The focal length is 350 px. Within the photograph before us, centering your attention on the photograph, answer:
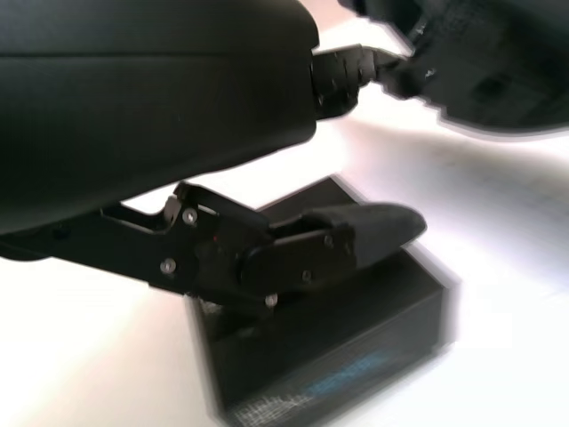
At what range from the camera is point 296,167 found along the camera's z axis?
0.948 ft

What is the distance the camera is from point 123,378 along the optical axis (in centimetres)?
19.6

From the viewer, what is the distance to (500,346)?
152mm

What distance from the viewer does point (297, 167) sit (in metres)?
0.289

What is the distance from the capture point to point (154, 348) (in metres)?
0.204

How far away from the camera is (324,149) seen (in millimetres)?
296

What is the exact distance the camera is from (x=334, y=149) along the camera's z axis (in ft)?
0.962

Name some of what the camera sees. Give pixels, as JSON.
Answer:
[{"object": "closed black box", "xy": [355, 347]}]
